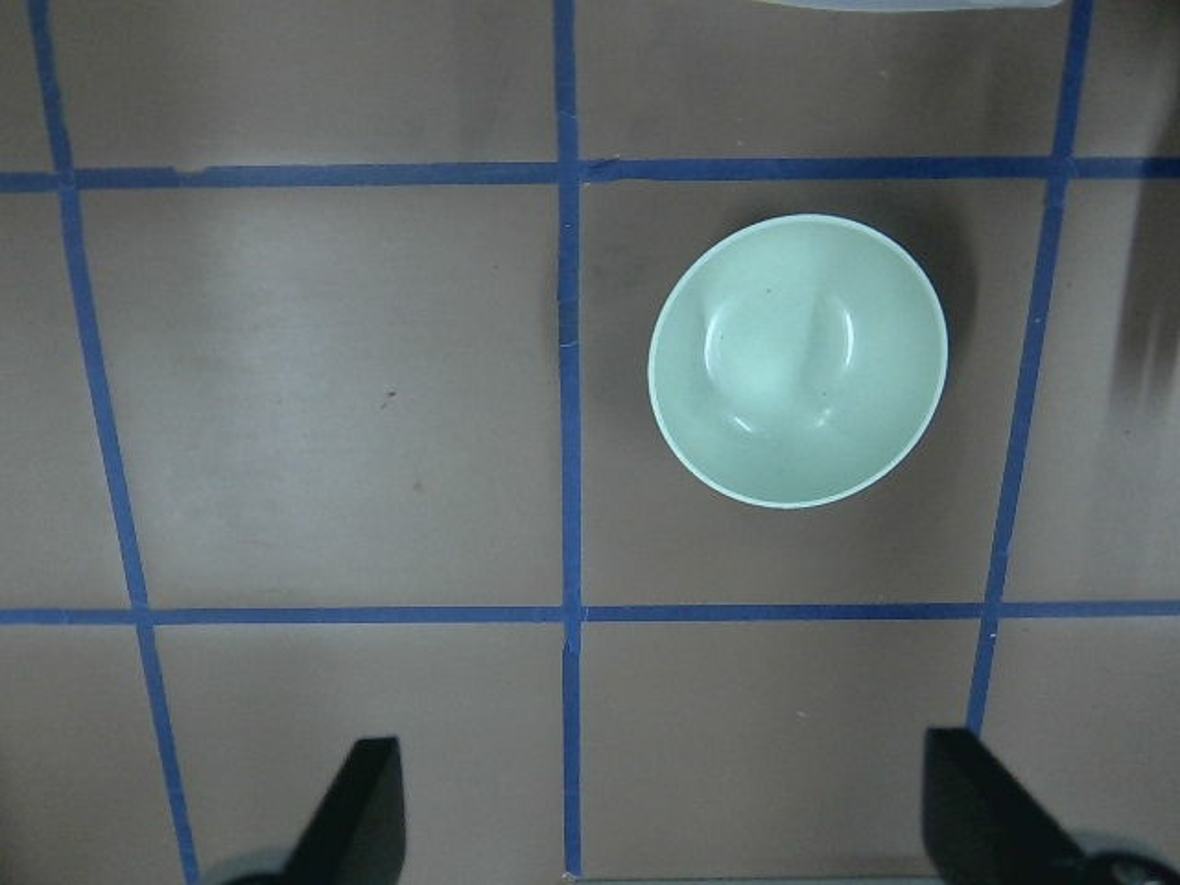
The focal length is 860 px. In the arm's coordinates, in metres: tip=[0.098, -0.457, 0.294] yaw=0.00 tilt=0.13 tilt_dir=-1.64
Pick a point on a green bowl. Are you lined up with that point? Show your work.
Green bowl: at (797, 364)
Where the gripper would land: (621, 415)
Error right in the picture ≈ 0.089 m
Error up in the picture ≈ 0.026 m
Picture right, in the arm's axes = (cos(yaw), sin(yaw)) = (cos(0.00), sin(0.00)) = (1.000, 0.000)
Picture up, in the arm's axes = (-sin(yaw), cos(yaw)) = (0.000, 1.000)
Move = error right × picture right + error up × picture up = 0.089 × (1.000, 0.000) + 0.026 × (0.000, 1.000) = (0.089, 0.026) m
New position = tip + move = (0.098, -0.457) + (0.089, 0.026) = (0.187, -0.431) m
Length of the move = √(0.089² + 0.026²) = 0.093 m
Lined up (within 0.02 m)? 0.093 ≥ 0.02, so no
